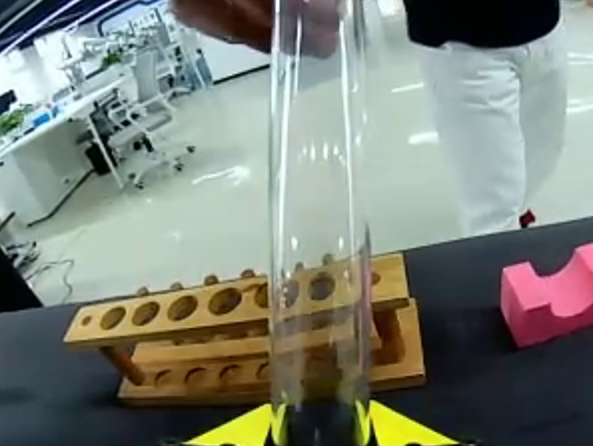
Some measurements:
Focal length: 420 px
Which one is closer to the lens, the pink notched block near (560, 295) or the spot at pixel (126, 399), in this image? The pink notched block near (560, 295) is nearer.
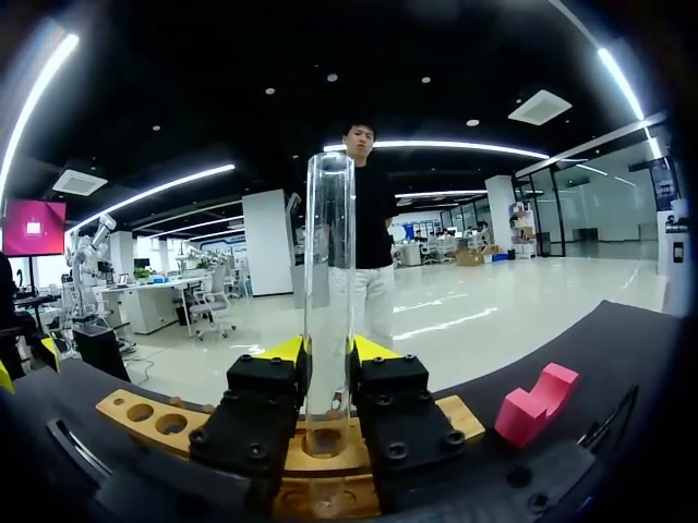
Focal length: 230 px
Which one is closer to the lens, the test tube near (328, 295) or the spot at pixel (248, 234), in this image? The test tube near (328, 295) is nearer.
